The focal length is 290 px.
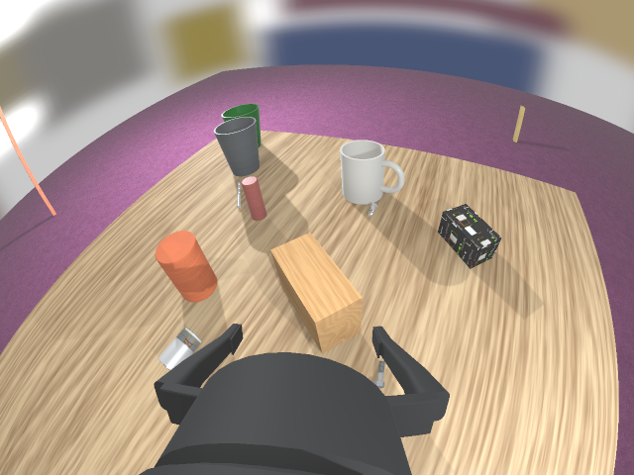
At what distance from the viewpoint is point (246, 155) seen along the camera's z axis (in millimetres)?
517

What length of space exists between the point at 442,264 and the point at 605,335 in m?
0.263

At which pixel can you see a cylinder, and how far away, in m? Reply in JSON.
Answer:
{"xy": [186, 266], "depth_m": 0.301}

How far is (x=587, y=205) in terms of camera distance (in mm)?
1306

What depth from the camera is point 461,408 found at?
0.716 feet

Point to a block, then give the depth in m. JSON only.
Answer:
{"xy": [318, 292], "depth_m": 0.255}

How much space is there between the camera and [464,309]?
29.6cm

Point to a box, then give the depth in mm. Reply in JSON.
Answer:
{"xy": [469, 236], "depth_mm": 323}

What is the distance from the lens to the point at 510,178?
1.543 ft

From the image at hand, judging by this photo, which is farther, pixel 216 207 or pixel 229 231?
pixel 216 207

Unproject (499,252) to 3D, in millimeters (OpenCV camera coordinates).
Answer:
(256, 22, 347)

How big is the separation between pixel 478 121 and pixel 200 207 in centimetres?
266.4

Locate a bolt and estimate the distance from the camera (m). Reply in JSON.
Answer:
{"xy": [380, 375], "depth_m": 0.250}

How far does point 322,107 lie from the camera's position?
2652 mm

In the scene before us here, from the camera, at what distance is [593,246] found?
0.323m

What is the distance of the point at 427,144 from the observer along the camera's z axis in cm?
191.9

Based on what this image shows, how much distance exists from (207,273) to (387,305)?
21.9cm

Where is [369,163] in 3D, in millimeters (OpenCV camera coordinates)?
(74, -105, 397)

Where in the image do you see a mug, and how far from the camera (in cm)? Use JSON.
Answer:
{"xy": [366, 172], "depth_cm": 40.7}

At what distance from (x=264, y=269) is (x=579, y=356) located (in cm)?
42.0

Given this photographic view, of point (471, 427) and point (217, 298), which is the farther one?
point (217, 298)

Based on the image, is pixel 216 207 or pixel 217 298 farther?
pixel 216 207

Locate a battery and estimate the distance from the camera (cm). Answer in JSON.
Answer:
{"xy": [179, 348], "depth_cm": 27.0}
